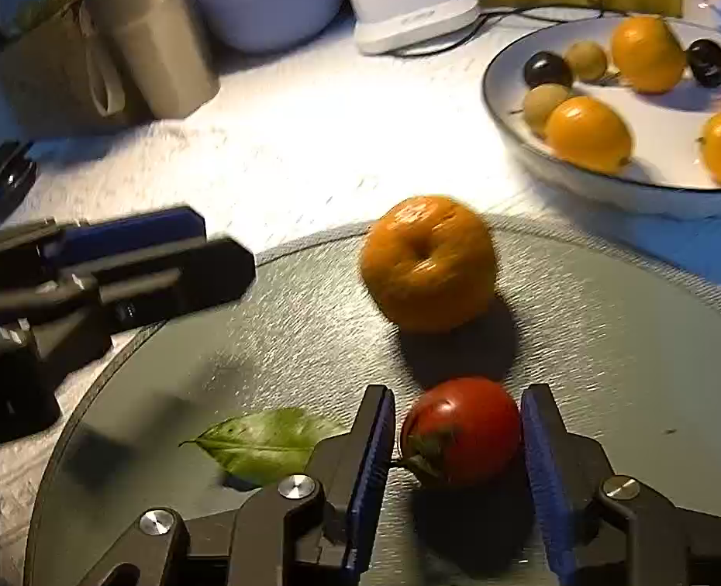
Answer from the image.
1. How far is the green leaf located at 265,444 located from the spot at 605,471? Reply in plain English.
Somewhere around 0.11 m.
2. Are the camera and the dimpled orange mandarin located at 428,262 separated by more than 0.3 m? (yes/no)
No.
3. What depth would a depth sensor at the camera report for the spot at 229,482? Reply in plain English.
Depth: 0.15 m.
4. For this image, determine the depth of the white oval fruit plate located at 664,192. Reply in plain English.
0.13 m.
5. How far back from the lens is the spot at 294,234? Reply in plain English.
About 0.22 m.
